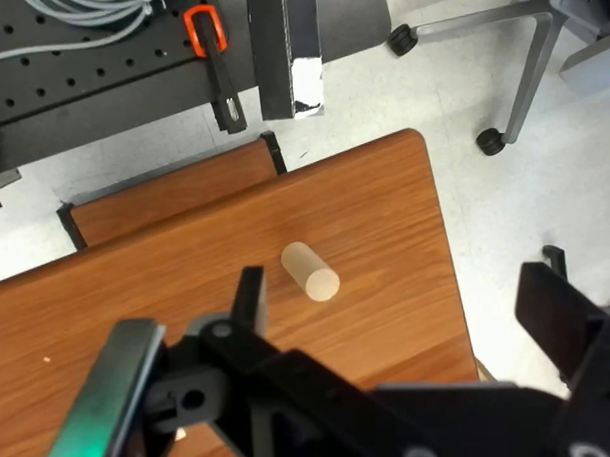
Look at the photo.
Input: From this vantage point, how far off is pixel (494,200), in cm?
Output: 136 cm
Input: In this image, is pixel (155,200) over 300 cm away from the camera?
Output: Nope
Input: At what distance from the camera does pixel (459,395) appear, in cm?
Output: 9 cm
Input: please estimate depth for pixel (499,273)
In cm, please.
Output: 144 cm
Input: Estimate depth: pixel (270,132). In cm, please.
Output: 115 cm
Input: Please tell me the depth of pixel (550,207) as seen from the camera. In cm, please.
Output: 141 cm
Input: Under 90 cm from the camera, pixel (556,242)?
Output: Nope
